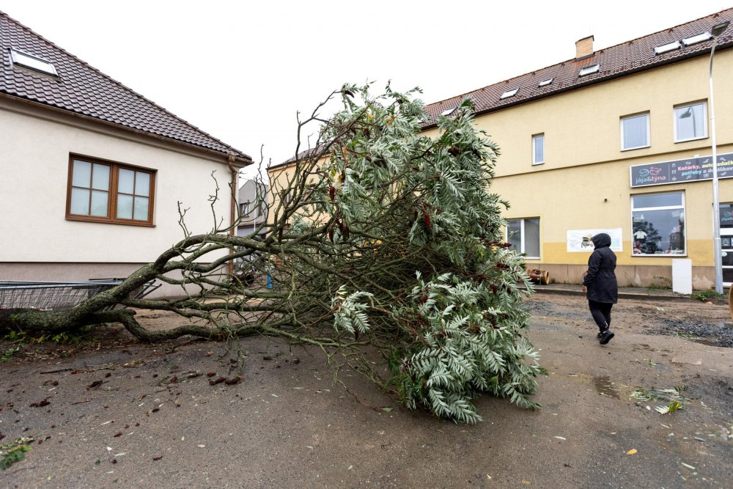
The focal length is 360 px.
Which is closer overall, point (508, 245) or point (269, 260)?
point (508, 245)

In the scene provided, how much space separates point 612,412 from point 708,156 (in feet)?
40.8

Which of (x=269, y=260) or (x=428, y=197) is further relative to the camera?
(x=269, y=260)

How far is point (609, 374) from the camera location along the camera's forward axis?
4156 millimetres

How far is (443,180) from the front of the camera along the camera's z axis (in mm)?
2891

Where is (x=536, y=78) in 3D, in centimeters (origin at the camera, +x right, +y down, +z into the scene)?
(815, -800, 1738)

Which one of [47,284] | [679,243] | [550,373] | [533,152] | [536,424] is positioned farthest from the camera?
[533,152]

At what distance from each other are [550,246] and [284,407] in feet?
44.7

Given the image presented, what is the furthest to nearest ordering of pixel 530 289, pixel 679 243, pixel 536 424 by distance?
pixel 679 243 → pixel 530 289 → pixel 536 424

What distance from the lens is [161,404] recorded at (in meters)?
3.14

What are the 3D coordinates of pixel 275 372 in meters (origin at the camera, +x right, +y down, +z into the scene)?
(-1.02, 1.44, 4.07)

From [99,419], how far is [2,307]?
3158 mm

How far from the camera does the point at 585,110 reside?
13672 mm

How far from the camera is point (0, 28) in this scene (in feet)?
30.0

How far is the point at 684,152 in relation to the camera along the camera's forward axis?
11719 millimetres

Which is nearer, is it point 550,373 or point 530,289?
point 530,289

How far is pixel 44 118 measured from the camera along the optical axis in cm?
736

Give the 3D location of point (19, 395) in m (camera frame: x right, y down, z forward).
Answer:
(-3.09, 1.34, 3.21)

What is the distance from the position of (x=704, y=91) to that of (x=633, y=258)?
567 cm

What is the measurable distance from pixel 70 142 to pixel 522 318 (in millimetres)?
9326

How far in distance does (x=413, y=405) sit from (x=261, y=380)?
5.65ft

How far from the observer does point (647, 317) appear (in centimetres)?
754

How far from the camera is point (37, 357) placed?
4211mm
